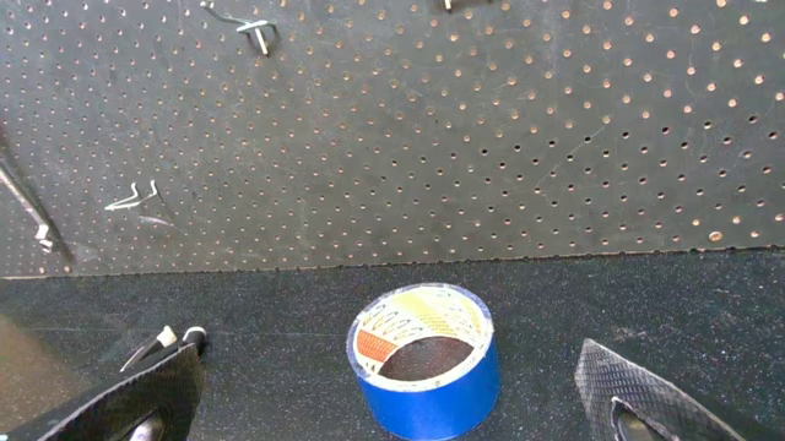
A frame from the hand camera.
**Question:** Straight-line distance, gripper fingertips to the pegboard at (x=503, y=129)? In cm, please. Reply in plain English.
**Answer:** Around 25.7 centimetres, I'd say.

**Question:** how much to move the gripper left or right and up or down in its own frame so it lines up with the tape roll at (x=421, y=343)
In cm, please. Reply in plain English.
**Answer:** You'd move 2.0 centimetres to the right and 14.9 centimetres down.

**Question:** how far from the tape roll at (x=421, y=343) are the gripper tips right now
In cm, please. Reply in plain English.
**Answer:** I estimate 21.4 centimetres.

